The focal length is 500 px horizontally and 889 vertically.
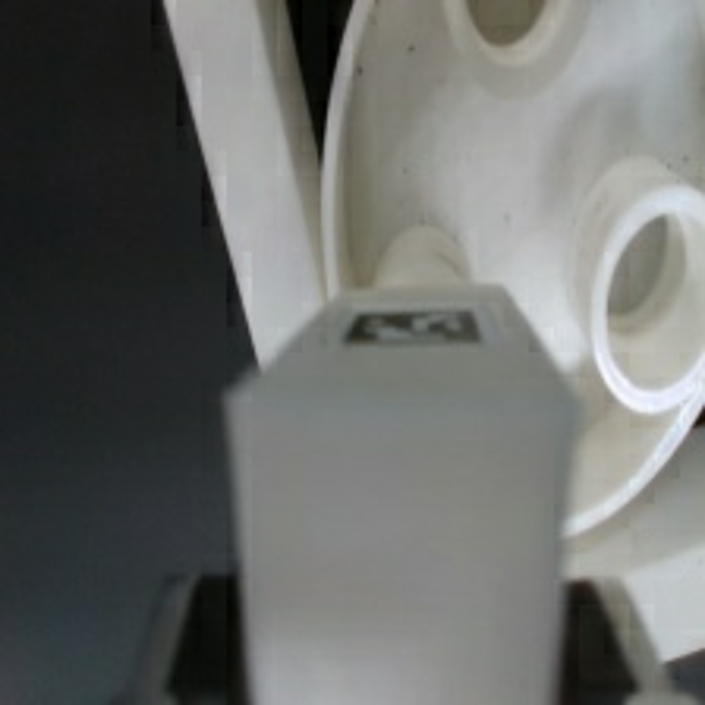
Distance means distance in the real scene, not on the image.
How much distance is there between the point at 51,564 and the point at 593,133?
8.04 inches

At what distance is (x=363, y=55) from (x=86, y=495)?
13.4 centimetres

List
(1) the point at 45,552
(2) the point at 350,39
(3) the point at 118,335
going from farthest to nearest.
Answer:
(1) the point at 45,552
(3) the point at 118,335
(2) the point at 350,39

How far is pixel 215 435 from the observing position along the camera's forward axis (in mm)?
172

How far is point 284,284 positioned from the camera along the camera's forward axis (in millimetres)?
126

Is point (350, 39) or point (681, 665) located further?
point (681, 665)

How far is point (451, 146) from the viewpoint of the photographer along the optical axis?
0.446 ft

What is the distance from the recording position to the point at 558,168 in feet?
0.444

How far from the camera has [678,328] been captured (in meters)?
0.132

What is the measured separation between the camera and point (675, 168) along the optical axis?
0.132 metres

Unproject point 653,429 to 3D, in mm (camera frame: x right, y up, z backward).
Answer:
(82, -13, -139)

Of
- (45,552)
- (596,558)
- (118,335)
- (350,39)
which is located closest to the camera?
(350,39)

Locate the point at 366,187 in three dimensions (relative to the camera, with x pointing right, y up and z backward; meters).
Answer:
(0.003, 0.025, -0.139)

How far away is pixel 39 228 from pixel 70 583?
0.262 feet

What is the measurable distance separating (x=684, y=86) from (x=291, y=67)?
0.334ft

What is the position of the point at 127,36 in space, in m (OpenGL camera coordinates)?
(-0.066, 0.050, -0.143)

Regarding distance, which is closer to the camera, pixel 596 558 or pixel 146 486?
pixel 596 558

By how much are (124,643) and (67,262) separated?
8.8cm

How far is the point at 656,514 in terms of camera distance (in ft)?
0.458

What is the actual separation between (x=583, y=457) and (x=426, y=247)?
6.1cm

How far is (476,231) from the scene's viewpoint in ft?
0.462

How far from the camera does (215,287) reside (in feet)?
0.522
